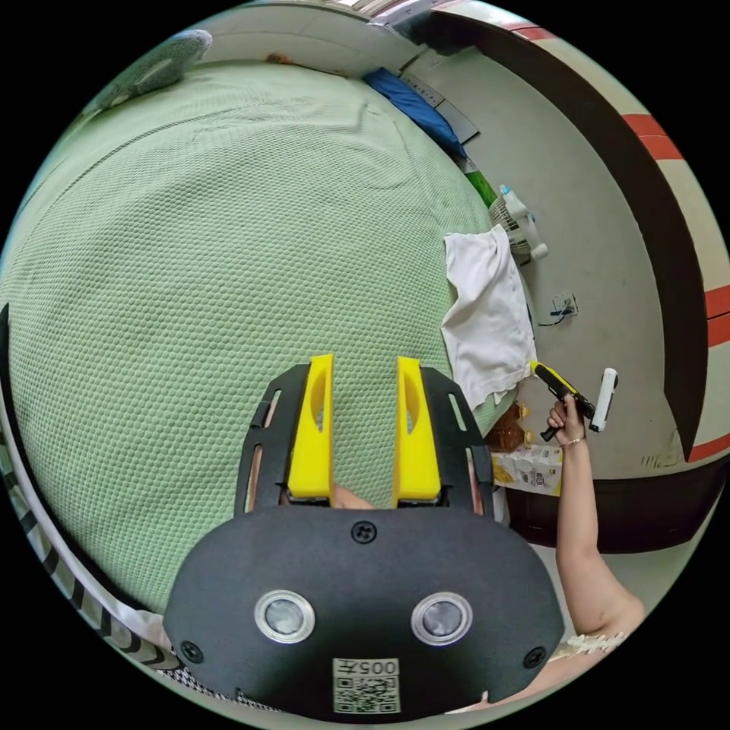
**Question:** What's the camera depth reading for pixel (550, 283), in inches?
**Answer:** ~28.1 inches

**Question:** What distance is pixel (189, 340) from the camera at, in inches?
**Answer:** ~5.9 inches

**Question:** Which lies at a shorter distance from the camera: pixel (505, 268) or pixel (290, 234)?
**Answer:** pixel (290, 234)

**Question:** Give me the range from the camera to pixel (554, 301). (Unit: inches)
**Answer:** ~28.7 inches

